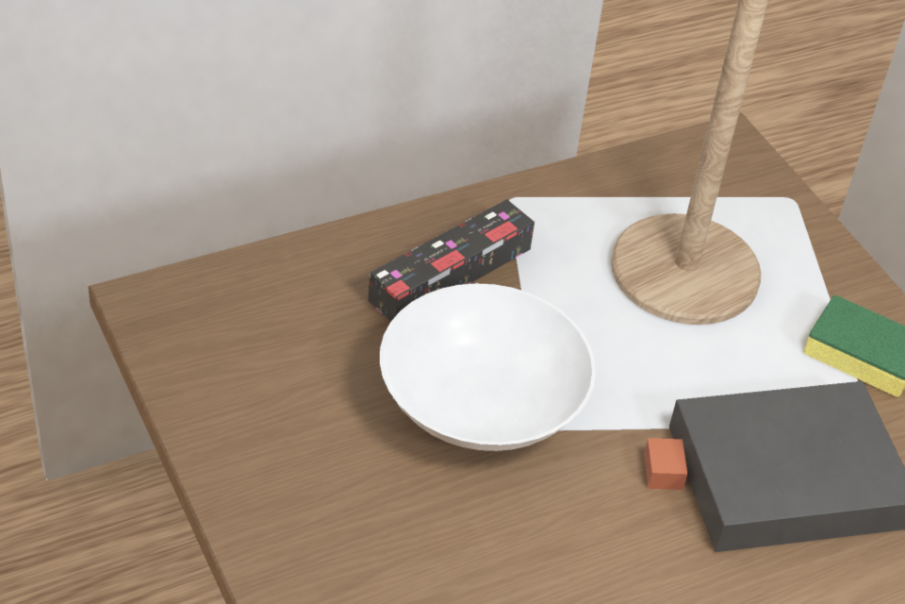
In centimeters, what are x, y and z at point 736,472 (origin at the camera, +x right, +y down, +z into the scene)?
(23.8, 14.3, 140.1)

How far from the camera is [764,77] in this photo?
292.5cm

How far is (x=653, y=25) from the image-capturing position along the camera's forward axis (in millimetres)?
3008

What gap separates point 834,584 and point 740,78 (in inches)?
17.10

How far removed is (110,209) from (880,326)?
87.8 centimetres

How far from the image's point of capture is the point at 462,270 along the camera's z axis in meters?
1.56

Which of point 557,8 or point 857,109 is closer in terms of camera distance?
point 557,8

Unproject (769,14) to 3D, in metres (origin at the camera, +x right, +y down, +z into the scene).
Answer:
(0.581, -0.526, 3.060)

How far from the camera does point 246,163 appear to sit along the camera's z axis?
77.16 inches

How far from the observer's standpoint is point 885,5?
10.207ft

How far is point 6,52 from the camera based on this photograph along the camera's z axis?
1.70m

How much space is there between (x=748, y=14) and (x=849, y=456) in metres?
0.38

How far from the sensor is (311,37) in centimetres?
187.2

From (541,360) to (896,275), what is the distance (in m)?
0.66

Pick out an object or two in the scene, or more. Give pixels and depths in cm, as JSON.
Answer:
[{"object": "block", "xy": [665, 463], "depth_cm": 142.4}]

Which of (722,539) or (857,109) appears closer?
(722,539)

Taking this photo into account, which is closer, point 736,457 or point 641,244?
point 736,457

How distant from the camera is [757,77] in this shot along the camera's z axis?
2923 millimetres
